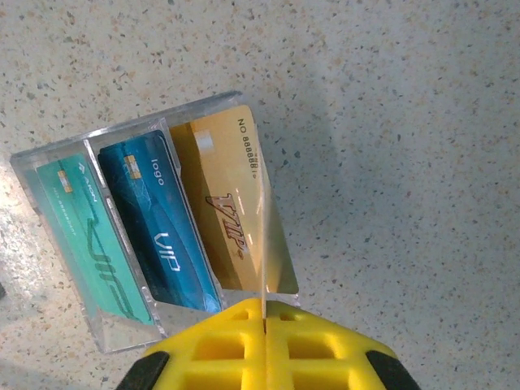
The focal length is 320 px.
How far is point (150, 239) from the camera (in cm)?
15.6
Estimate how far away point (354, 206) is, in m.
0.212
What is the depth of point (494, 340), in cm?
25.8
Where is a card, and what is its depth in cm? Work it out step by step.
Position in the image: (143, 182)
Edges: (128, 140), (188, 306)
Span in pixels = √((188 - 128)² + (306 - 140)²) = 177 px
Physical span ≈ 8.5 cm
Distance from the camera = focal length × physical span / span in pixels = 320 × 8.5 / 177 = 15.4 cm
